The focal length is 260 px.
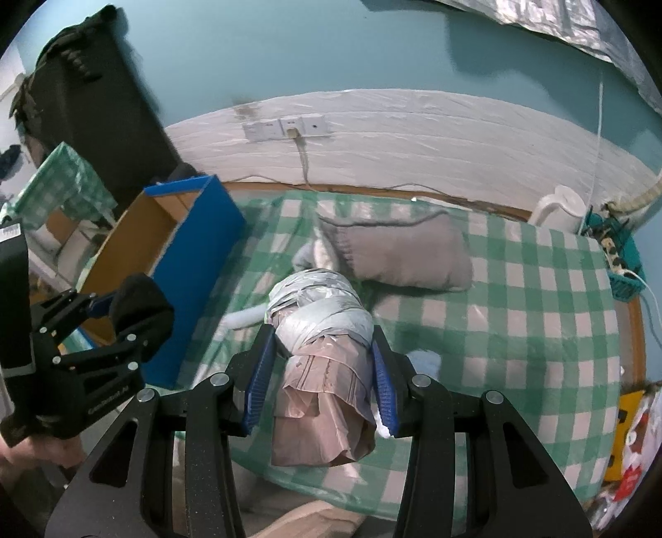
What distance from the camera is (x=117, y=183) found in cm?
81.4

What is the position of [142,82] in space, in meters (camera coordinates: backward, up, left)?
(-0.706, 0.838, 0.800)

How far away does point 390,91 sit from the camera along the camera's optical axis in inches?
22.68

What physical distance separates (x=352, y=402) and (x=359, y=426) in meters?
0.010

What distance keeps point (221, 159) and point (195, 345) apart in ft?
3.231

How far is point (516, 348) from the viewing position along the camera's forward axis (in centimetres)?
23.3

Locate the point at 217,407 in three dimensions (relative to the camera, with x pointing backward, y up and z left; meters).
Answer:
(-0.065, -0.042, 0.031)

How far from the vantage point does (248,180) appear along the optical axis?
110.9cm

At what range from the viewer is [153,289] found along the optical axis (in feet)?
0.579

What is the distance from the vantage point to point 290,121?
77.6 cm

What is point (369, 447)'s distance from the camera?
0.079m

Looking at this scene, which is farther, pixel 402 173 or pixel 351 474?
pixel 402 173

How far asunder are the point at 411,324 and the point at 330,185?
0.796 metres

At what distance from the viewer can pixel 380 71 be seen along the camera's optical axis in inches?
20.95

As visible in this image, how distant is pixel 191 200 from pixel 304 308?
39.9 centimetres

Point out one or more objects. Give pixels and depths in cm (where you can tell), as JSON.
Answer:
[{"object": "teal basket", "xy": [616, 252]}, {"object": "green checked tablecloth", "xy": [516, 331], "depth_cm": 24.4}, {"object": "white kettle", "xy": [558, 211]}]

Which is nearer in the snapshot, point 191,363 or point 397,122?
point 191,363
